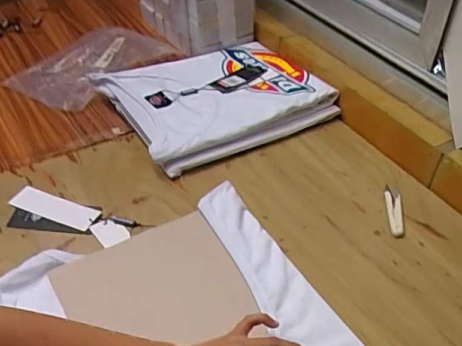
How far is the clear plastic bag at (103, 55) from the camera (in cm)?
87.9
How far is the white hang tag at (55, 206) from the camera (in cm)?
61.9
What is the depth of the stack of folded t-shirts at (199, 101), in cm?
80.0
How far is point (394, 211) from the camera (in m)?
0.65
